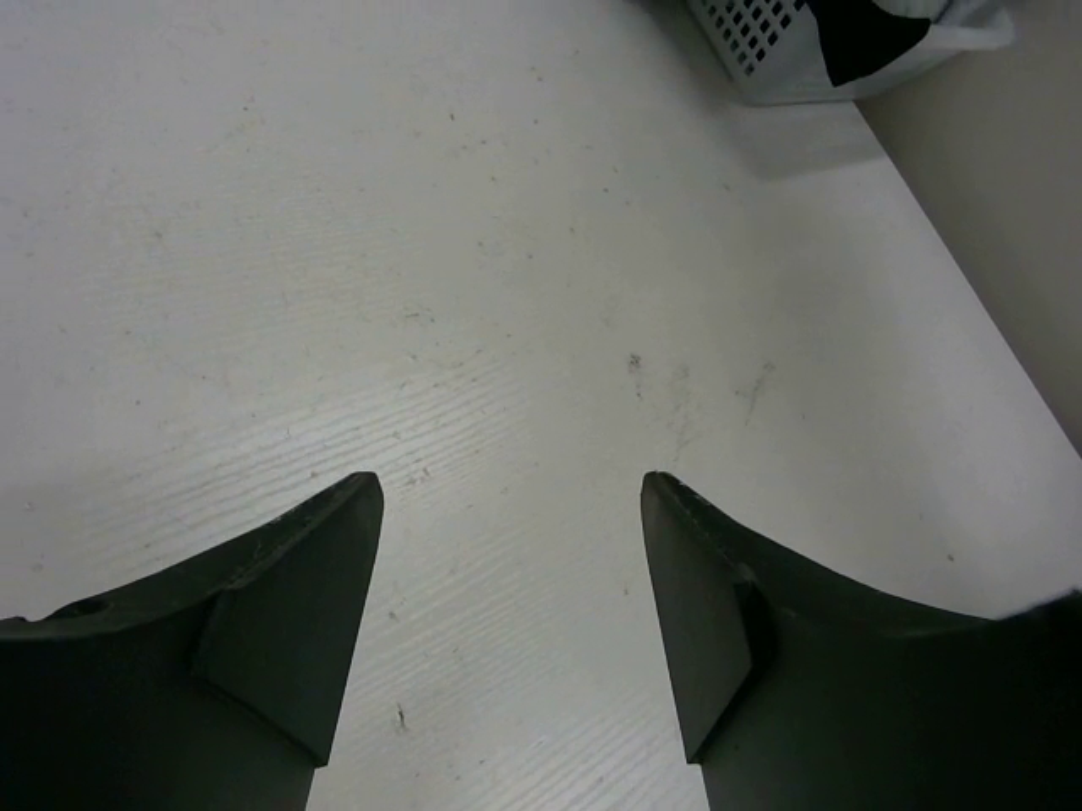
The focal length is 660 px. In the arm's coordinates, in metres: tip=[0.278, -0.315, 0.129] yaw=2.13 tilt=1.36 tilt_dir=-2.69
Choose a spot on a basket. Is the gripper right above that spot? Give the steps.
Basket: pixel (765, 41)
Going straight down, the gripper lands at: (375, 581)
Error right in the image ≈ 0.210 m
Error up in the image ≈ 0.365 m
Image right, in the arm's axes = (cos(yaw), sin(yaw)) = (cos(2.13), sin(2.13)) = (-0.531, 0.848)
Image up, in the arm's axes = (-sin(yaw), cos(yaw)) = (-0.848, -0.531)
Move = error right × image right + error up × image up = 0.210 × (-0.531, 0.848) + 0.365 × (-0.848, -0.531) = (-0.421, -0.016) m
Target = tip + move = (0.278, -0.315) + (-0.421, -0.016) = (-0.143, -0.331) m
Distance to move = √((-0.421)² + (-0.016)²) = 0.421 m
Lined up (within 0.02 m)? 0.421 ≥ 0.02, so no
